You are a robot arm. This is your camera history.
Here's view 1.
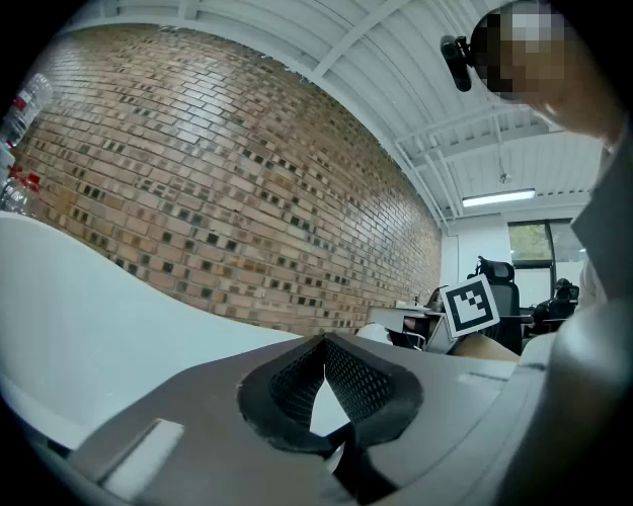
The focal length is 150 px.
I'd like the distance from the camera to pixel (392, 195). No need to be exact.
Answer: 1475 mm.
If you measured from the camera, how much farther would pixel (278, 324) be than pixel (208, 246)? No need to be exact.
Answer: 168 mm.
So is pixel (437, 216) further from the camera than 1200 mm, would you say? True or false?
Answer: True.
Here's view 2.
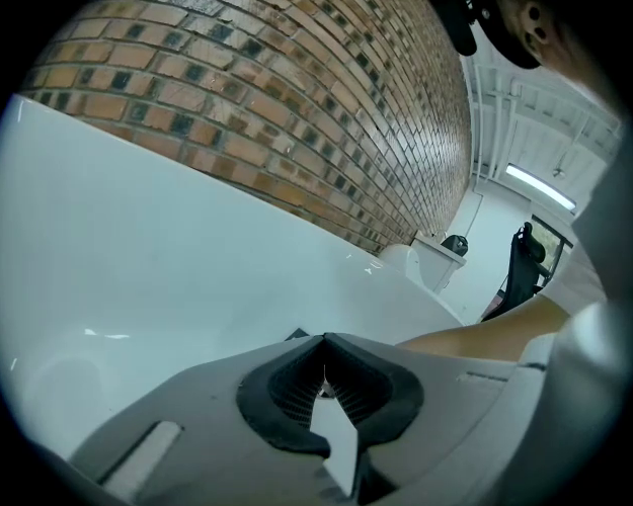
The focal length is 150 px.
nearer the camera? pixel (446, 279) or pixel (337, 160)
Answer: Pixel (337, 160).
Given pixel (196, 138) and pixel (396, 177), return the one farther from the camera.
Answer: Pixel (396, 177).
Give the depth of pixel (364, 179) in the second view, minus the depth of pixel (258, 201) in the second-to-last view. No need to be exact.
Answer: -151 mm.
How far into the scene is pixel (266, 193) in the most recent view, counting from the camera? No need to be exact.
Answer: 403 mm.
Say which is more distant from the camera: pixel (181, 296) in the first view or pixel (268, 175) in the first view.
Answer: Pixel (268, 175) in the first view.
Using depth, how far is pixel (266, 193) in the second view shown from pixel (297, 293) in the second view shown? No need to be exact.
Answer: 338 mm.
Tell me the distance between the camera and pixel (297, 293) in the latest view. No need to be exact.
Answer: 517 mm.
